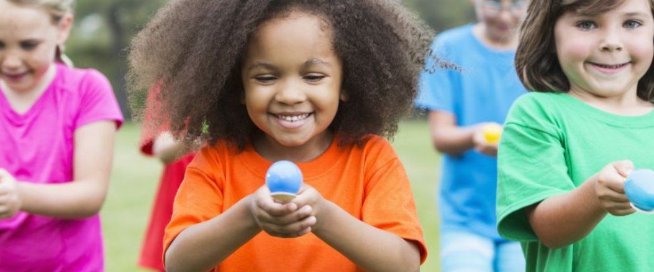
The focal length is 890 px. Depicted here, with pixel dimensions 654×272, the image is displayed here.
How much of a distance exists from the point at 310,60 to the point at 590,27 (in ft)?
3.05

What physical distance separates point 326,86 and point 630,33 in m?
0.99

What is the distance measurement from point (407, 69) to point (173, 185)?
83.5 inches

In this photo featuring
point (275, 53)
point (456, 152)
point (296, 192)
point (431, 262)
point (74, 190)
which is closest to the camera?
point (296, 192)

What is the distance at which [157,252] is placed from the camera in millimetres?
4638

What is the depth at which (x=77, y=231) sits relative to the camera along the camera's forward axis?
3710 millimetres

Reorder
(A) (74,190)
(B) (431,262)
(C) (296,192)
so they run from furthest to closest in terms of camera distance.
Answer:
(B) (431,262), (A) (74,190), (C) (296,192)

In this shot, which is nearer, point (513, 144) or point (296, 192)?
point (296, 192)

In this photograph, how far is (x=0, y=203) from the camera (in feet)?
10.7

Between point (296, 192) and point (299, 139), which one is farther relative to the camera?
point (299, 139)

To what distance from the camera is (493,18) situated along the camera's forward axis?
14.6 feet

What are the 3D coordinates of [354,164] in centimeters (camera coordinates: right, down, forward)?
(9, 9, 276)

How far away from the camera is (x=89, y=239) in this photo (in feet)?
12.3

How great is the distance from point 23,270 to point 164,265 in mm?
1247

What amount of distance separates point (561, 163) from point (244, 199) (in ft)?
3.20

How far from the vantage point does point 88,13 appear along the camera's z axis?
216ft

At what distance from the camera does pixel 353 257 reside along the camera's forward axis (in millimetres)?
2462

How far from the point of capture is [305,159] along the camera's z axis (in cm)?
278

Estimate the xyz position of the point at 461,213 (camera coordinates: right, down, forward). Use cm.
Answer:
(65, 37, 428)

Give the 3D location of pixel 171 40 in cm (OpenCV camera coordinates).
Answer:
(-49, -30, 278)

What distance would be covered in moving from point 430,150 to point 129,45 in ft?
73.3

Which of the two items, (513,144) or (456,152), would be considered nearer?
(513,144)

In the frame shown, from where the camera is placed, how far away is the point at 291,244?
267 cm
